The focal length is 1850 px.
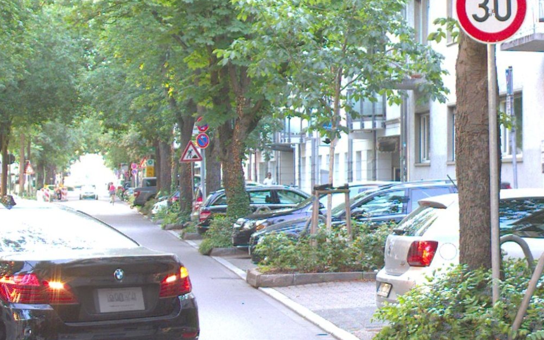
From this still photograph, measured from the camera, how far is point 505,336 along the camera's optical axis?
14.2 meters

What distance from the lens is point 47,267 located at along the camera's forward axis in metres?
12.1

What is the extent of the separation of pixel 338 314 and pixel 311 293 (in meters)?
4.29

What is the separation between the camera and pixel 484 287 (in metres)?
15.1

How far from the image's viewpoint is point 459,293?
15024 mm

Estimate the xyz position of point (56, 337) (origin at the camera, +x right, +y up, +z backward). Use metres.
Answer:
(-1.39, -1.07, -11.96)

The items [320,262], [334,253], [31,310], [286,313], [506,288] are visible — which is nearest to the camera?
[31,310]

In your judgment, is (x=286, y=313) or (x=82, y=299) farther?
(x=286, y=313)

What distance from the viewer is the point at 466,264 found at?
1718cm

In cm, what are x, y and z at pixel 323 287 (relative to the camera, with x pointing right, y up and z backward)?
(76, -172, -2708)

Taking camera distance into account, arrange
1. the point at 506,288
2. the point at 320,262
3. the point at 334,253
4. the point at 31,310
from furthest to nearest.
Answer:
the point at 320,262 → the point at 334,253 → the point at 506,288 → the point at 31,310

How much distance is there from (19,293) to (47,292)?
18 centimetres

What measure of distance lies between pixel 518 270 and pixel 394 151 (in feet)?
145

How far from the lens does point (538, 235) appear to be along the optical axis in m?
17.4

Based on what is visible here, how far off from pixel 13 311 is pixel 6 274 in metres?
0.25

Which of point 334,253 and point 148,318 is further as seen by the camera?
point 334,253

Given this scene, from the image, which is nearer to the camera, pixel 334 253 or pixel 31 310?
pixel 31 310

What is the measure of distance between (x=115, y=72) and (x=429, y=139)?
23909 mm

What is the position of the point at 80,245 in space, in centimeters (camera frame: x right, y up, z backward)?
(-137, -53, -1328)

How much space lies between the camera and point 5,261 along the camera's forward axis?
12.3 m

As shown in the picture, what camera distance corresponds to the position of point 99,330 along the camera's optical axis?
12.2 m

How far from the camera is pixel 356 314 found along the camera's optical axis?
21.9 m

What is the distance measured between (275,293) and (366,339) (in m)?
8.00
